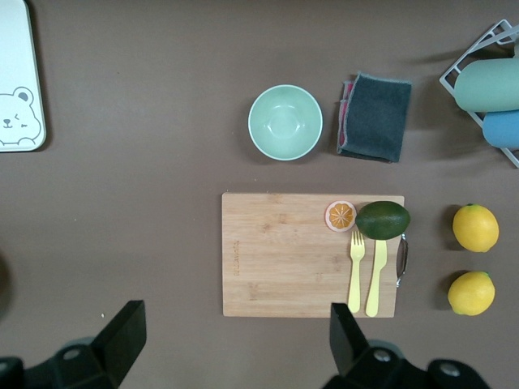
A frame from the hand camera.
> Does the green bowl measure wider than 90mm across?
yep
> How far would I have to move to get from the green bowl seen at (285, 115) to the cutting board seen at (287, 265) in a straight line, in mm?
roughly 271mm
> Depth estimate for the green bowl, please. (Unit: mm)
roughly 539mm
